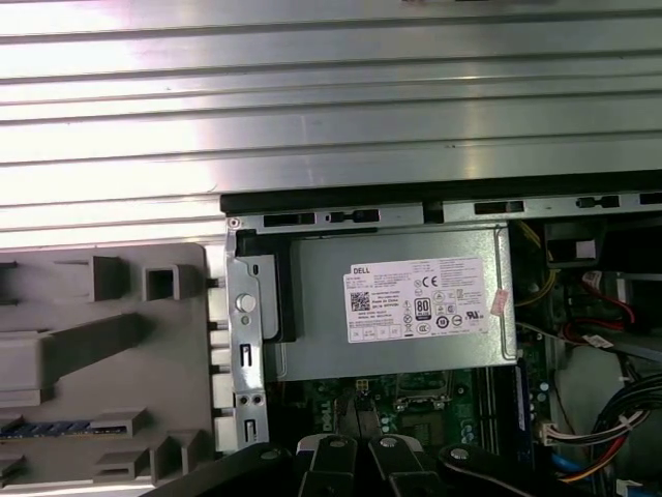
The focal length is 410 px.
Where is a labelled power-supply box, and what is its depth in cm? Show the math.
Pixel: (398, 307)
Opposite edges: (295, 308), (497, 294)
Size in pixels = sqrt((497 - 295)^2 + (308 - 294)^2) = 202 px
Real size: about 11.1 cm
Distance = focal length * real size / size in pixels = 410 * 11.1 / 202 = 22.5 cm
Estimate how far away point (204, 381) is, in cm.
37.2
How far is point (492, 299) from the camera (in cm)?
22.5
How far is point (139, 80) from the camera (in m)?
0.385
